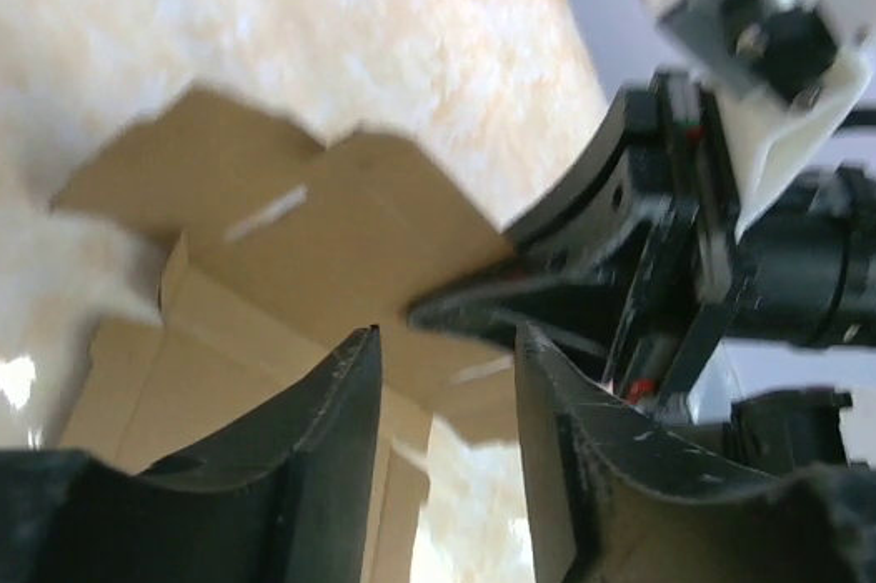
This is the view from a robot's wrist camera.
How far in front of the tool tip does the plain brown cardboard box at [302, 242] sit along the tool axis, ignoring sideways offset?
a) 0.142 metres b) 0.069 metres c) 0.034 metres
b) 0.069 metres
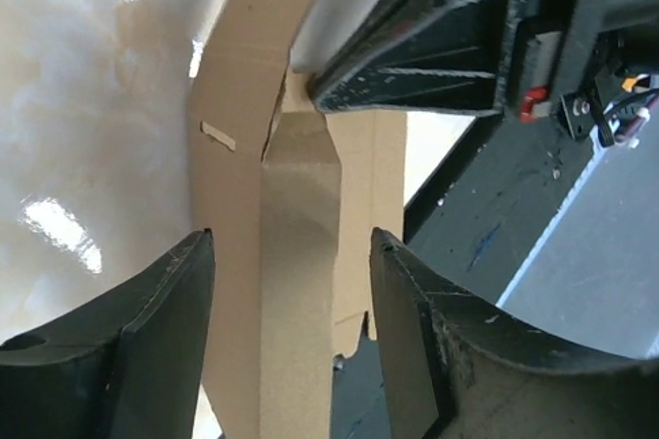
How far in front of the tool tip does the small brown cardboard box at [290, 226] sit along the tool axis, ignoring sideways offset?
0.006 metres
